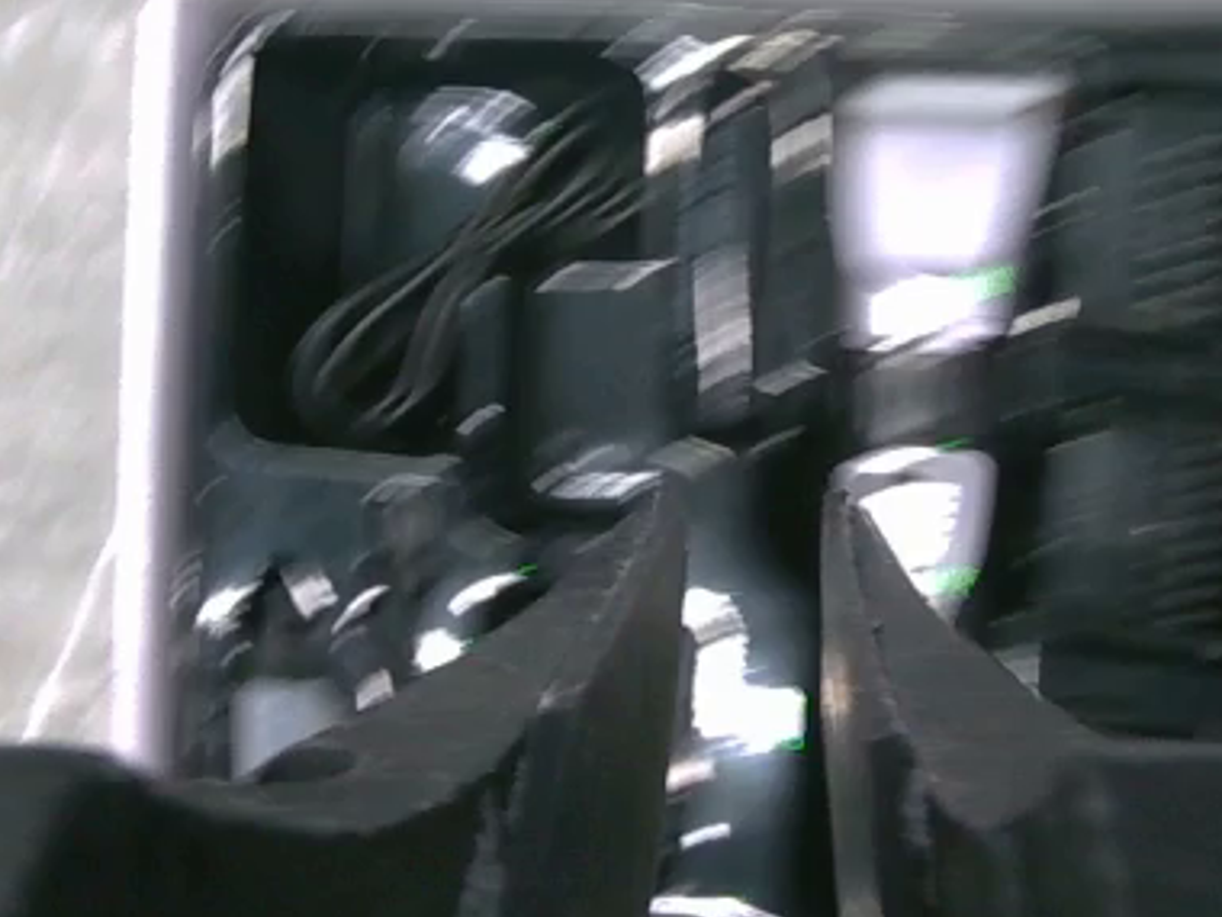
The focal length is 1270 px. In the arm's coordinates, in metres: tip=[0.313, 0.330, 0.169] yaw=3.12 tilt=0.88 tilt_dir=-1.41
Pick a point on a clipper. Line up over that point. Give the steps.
Clipper: at (927, 239)
Going straight down, the gripper lands at: (893, 460)
Error right in the image: about 0.007 m
Error up in the image: about 0.045 m
Image right, in the arm's axes = (cos(yaw), sin(yaw)) = (cos(3.12), sin(3.12)) = (-1.000, 0.022)
Image up, in the arm's axes = (-sin(yaw), cos(yaw)) = (-0.022, -1.000)
Move = error right * image right + error up * image up = 0.007 * (-1.000, 0.022) + 0.045 * (-0.022, -1.000) = (-0.008, -0.045) m
Target = tip + move = (0.313, 0.330) + (-0.008, -0.045) = (0.305, 0.285) m
Length of the move = sqrt((-0.008)^2 + (-0.045)^2) = 0.046 m
Lined up before the move (within 0.02 m)? 0.046 >= 0.02, so no
